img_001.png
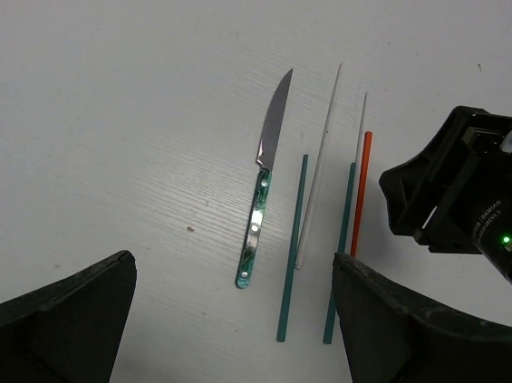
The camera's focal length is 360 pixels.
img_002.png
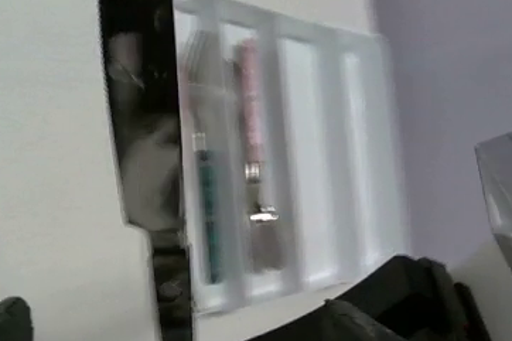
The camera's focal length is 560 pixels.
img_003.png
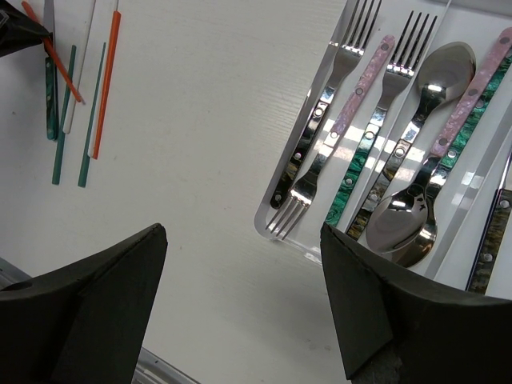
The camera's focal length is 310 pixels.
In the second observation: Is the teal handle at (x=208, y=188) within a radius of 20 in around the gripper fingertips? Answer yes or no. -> Yes.
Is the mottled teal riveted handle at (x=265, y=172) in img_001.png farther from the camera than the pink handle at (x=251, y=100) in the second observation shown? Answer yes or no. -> No.
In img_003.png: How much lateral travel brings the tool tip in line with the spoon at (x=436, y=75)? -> 6.4 in to the right.
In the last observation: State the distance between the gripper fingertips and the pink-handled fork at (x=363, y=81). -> 8.6 in.
